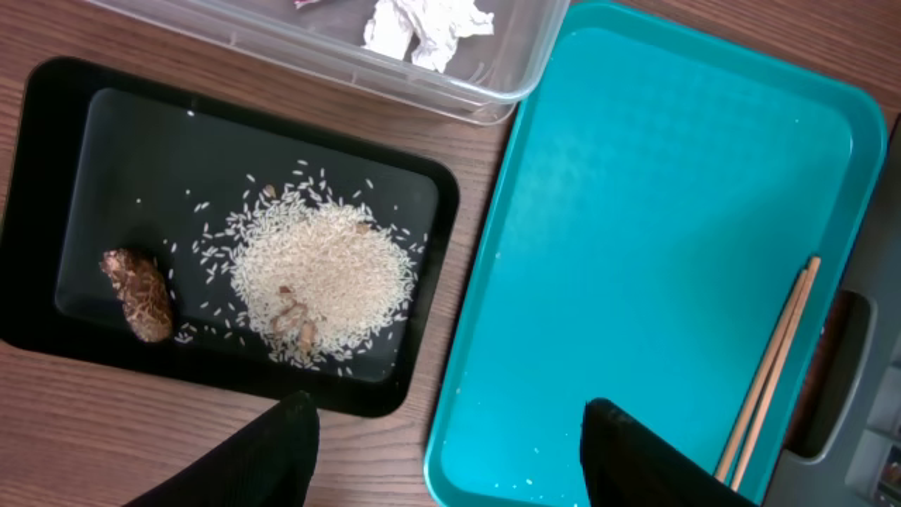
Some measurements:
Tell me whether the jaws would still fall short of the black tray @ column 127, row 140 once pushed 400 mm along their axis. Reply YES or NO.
NO

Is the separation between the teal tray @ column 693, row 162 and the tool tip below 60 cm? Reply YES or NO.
YES

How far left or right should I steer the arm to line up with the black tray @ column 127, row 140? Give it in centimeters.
Left: 22.5 cm

